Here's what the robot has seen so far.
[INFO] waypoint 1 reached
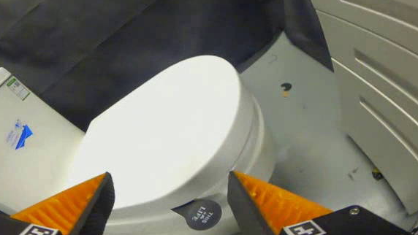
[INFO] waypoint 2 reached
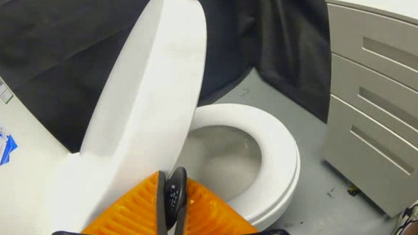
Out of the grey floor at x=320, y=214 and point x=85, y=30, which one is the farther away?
Point x=85, y=30.
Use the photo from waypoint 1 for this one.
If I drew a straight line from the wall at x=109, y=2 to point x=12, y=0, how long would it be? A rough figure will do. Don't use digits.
Fifty-two centimetres.
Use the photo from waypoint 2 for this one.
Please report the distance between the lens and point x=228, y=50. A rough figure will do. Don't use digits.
One hundred sixteen centimetres.
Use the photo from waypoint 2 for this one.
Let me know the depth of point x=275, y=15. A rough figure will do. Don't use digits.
One hundred five centimetres.
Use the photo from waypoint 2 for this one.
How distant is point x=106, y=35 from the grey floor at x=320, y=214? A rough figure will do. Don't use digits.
One hundred three centimetres.
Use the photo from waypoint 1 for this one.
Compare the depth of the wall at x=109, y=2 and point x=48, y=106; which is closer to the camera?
Point x=48, y=106.
